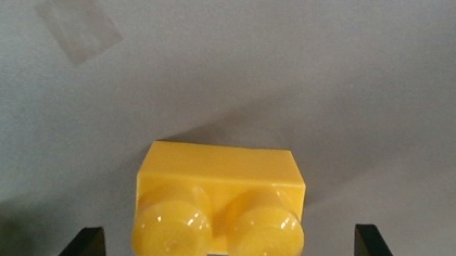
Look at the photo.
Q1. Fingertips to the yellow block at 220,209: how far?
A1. 15 millimeters

